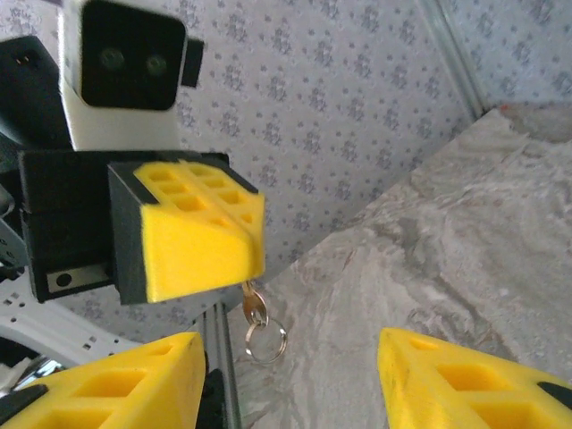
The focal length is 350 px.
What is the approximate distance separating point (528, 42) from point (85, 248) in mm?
688

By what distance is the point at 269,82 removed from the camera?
2.150 ft

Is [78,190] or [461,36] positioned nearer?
[78,190]

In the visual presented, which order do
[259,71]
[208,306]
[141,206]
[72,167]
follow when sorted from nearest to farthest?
[141,206]
[72,167]
[259,71]
[208,306]

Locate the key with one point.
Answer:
[253,305]

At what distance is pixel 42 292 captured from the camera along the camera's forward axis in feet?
0.461

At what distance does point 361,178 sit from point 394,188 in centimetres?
8.3

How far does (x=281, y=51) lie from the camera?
2.112 feet

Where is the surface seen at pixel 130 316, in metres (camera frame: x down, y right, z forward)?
(0.214, -0.327, 0.722)

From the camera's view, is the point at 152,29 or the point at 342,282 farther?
the point at 342,282

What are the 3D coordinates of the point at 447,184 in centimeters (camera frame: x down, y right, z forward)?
(-5.2, 27.9, 60.9)

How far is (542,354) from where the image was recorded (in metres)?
0.321

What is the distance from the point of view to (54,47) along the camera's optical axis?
0.550 meters

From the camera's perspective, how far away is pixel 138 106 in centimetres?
14.7

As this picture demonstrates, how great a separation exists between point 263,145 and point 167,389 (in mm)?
641

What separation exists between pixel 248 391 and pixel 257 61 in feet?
1.827

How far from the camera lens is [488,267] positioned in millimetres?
428

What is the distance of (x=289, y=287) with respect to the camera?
2.148 feet
